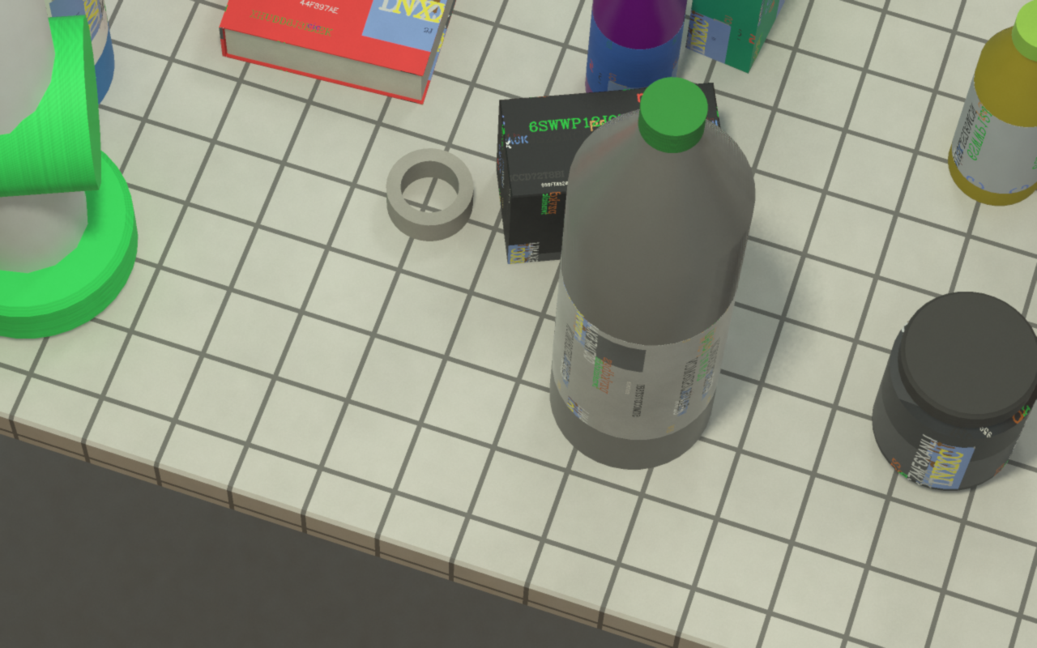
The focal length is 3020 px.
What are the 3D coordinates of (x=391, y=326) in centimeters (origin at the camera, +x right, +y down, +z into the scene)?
(-6.9, 0.1, 163.2)

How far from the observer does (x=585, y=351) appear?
149.4 centimetres

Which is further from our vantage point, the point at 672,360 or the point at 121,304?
the point at 121,304

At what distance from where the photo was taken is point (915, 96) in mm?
1702

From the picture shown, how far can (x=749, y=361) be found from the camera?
162.8cm

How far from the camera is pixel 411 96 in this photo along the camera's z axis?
5.547 ft

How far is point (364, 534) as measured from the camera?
5.188 ft

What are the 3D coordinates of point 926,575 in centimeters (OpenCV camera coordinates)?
(21.3, 13.2, 157.8)

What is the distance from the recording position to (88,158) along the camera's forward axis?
4.862ft

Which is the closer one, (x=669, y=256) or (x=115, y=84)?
(x=669, y=256)

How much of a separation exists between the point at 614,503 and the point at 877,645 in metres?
0.16

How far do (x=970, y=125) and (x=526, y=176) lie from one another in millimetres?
245

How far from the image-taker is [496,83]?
169.9 centimetres

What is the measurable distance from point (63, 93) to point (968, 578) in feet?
1.74

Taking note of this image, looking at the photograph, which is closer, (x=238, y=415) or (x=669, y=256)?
(x=669, y=256)

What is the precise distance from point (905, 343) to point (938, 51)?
252mm

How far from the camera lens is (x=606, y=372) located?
1.50 metres
